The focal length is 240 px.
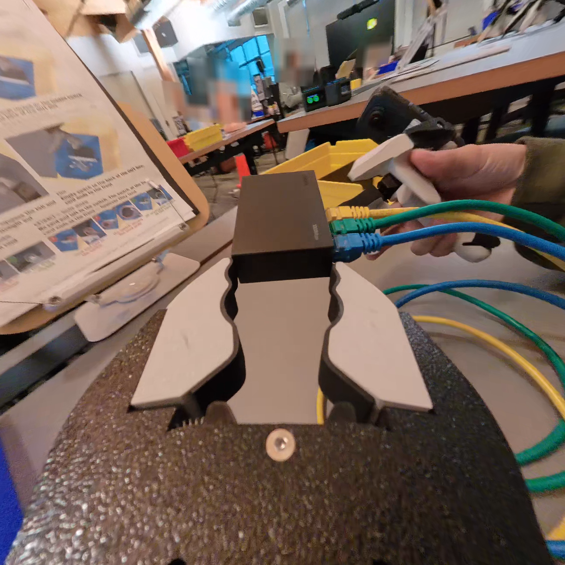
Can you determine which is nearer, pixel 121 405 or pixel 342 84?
pixel 121 405

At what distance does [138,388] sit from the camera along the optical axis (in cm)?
6.3

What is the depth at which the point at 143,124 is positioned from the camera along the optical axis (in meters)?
0.396

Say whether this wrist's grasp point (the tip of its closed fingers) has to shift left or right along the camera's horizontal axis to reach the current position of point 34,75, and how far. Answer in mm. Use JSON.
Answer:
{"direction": "left", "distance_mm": 344}

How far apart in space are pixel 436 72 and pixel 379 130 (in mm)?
601

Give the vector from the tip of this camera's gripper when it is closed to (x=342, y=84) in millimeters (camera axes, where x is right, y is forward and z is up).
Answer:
(167, 510, 536)

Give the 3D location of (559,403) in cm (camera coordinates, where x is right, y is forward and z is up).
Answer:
(19.2, 16.4, -8.4)

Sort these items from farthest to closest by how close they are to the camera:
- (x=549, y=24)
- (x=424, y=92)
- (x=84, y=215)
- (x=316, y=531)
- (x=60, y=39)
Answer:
1. (x=549, y=24)
2. (x=424, y=92)
3. (x=60, y=39)
4. (x=84, y=215)
5. (x=316, y=531)

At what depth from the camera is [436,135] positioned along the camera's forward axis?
0.184 m

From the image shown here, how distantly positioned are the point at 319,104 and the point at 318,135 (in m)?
0.086

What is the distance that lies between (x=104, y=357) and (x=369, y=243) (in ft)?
1.327

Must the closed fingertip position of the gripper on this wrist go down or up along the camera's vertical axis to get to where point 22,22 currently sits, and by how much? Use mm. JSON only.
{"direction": "up", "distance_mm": 359}

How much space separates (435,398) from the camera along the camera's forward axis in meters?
0.062

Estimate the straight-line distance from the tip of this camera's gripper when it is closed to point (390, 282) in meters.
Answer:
0.221

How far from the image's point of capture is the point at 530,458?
15.2cm

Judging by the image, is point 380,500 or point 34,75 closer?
point 380,500

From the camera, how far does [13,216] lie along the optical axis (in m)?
0.295

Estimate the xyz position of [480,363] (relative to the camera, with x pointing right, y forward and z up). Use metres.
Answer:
(0.174, 0.209, -0.072)

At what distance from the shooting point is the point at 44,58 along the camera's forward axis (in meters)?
0.340

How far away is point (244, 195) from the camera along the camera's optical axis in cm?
15.6

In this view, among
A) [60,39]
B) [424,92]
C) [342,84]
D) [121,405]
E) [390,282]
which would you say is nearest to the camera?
[121,405]

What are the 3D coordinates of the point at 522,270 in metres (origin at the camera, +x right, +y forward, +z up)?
(0.275, 0.271, 0.014)

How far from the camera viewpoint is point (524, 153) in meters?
0.203

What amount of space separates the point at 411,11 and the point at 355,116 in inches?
274.20

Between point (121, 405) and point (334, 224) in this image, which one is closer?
point (121, 405)

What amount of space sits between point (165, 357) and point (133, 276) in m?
0.540

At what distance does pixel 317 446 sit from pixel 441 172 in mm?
223
